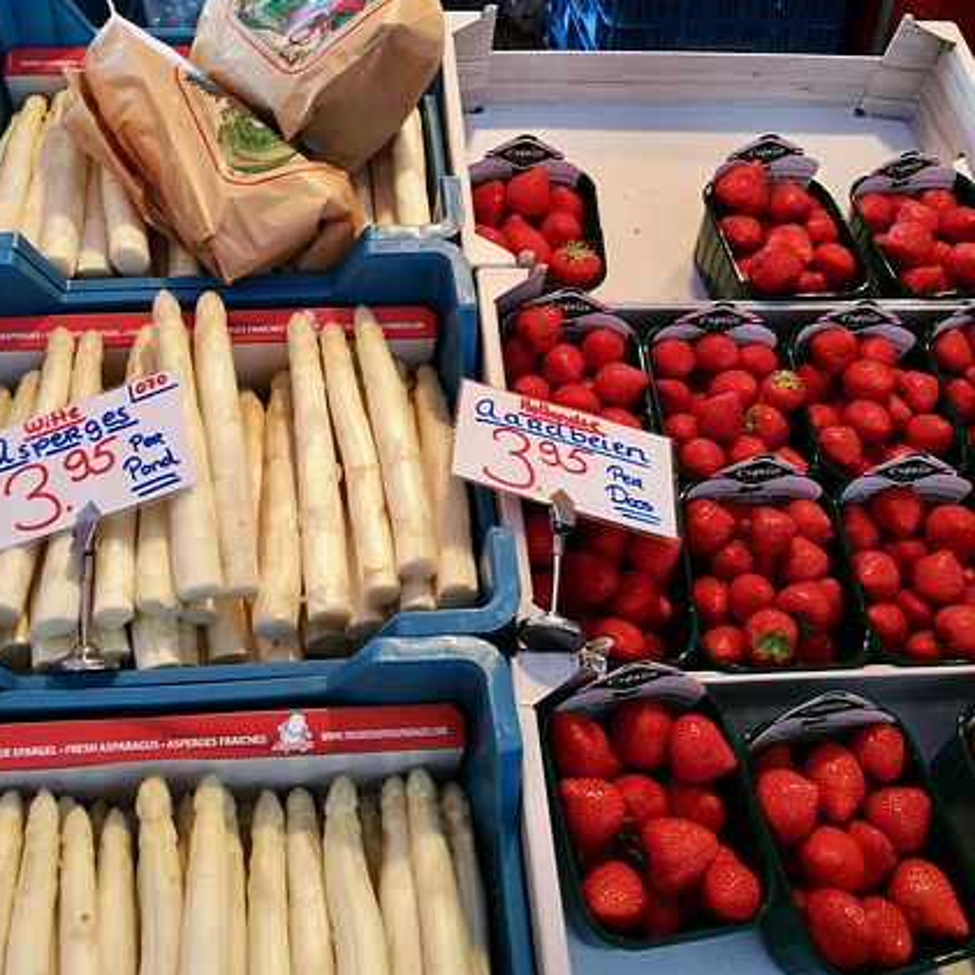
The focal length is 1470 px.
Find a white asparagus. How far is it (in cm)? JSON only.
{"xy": [198, 494], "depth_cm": 99.5}
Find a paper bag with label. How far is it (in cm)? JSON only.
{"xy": [204, 160], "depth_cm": 114.2}
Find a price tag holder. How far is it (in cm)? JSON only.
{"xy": [75, 464], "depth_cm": 101.0}
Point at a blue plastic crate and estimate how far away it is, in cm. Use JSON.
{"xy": [682, 3], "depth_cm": 188.6}
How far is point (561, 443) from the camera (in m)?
1.07
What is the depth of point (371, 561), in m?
0.99
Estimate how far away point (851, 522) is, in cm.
116.6
